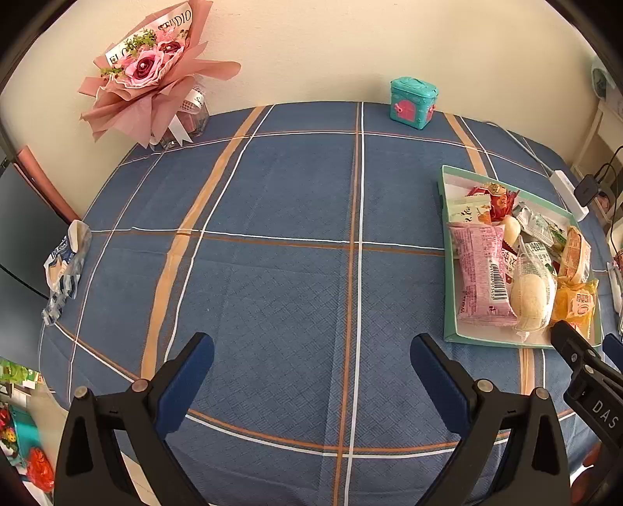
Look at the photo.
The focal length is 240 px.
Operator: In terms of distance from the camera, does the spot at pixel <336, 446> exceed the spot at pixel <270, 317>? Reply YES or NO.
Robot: NO.
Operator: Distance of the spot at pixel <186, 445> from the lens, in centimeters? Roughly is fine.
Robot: 17 centimeters.
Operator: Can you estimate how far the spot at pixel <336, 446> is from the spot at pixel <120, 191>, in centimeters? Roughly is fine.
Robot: 61 centimeters.
